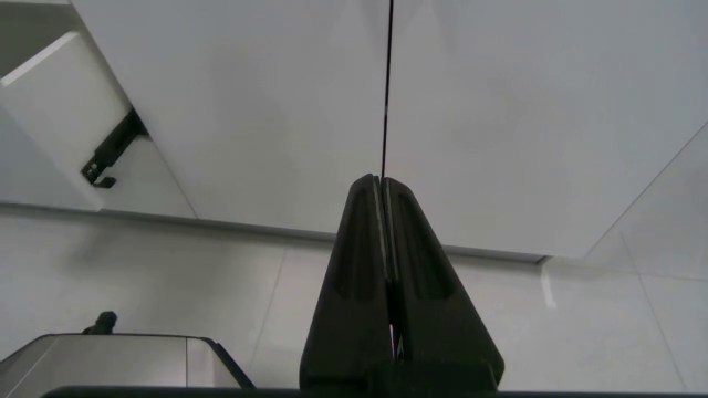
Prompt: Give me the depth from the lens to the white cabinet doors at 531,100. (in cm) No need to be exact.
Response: It's about 48 cm away.

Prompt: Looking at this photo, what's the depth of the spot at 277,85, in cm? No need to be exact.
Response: I'd estimate 50 cm.

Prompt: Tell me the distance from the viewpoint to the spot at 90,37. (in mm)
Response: Around 476 mm.

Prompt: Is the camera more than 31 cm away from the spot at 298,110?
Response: Yep

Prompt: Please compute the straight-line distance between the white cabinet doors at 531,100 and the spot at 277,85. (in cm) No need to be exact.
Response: Just about 35 cm.

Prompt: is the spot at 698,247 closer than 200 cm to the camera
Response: Yep

